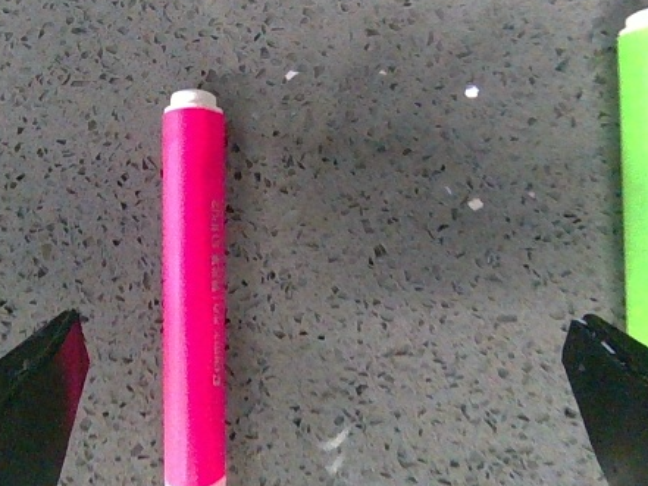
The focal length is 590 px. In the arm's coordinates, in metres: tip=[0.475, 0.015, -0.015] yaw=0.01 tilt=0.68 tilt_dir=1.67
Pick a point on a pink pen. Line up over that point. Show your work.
Pink pen: at (193, 122)
Spot straight below the gripper: (309, 316)
Gap right in the image ~ -0.029 m
Gap up in the image ~ 0.046 m
Image right, in the arm's axes = (cos(yaw), sin(yaw)) = (cos(0.01), sin(0.01)) = (1.000, 0.010)
Image up, in the arm's axes = (-sin(yaw), cos(yaw)) = (-0.010, 1.000)
Move = gap right * image right + gap up * image up = -0.029 * (1.000, 0.010) + 0.046 * (-0.010, 1.000) = (-0.029, 0.046) m
Goal = tip + move = (0.475, 0.015) + (-0.029, 0.046) = (0.446, 0.061) m
Length of the move = sqrt((-0.029)**2 + 0.046**2) = 0.054 m
Lined up before moving (within 0.02 m)? 0.054 >= 0.02, so no
